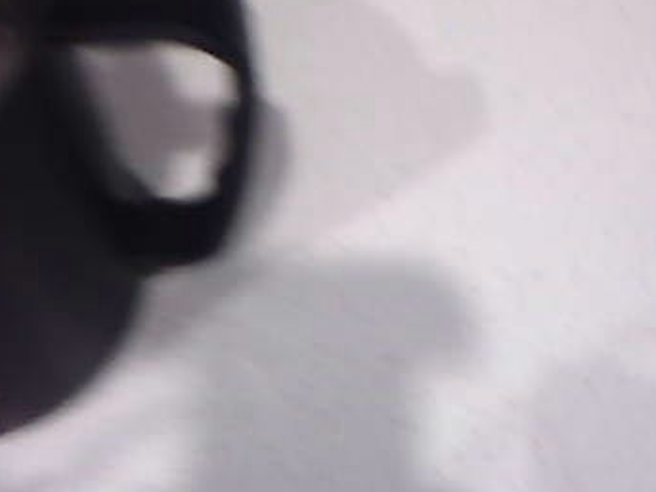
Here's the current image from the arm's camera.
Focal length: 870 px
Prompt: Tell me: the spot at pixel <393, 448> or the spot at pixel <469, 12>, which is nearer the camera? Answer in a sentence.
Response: In the depth comparison of the spot at pixel <393, 448> and the spot at pixel <469, 12>, the closer one is the spot at pixel <393, 448>.

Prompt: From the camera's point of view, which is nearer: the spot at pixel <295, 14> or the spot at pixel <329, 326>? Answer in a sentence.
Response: Between the spot at pixel <295, 14> and the spot at pixel <329, 326>, the one closer to the camera is the spot at pixel <329, 326>.

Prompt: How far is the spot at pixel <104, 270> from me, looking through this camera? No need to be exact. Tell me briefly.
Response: The depth of the spot at pixel <104, 270> is 194 mm.

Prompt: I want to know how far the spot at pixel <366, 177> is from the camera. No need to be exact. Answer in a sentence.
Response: In camera coordinates, the spot at pixel <366, 177> has a depth of 251 mm.

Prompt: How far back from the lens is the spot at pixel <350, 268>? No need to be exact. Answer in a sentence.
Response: The picture puts the spot at pixel <350, 268> at a depth of 236 mm.

